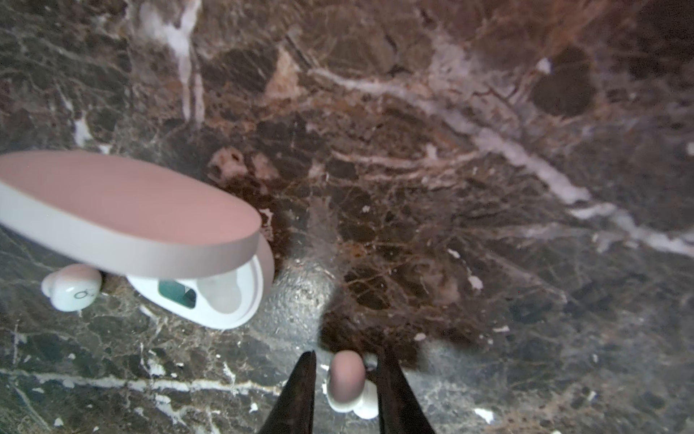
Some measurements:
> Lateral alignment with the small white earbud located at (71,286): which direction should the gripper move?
Left
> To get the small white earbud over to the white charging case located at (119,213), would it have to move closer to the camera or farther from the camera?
Closer
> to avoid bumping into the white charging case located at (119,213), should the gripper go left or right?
Right
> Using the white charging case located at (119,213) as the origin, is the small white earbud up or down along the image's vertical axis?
Down
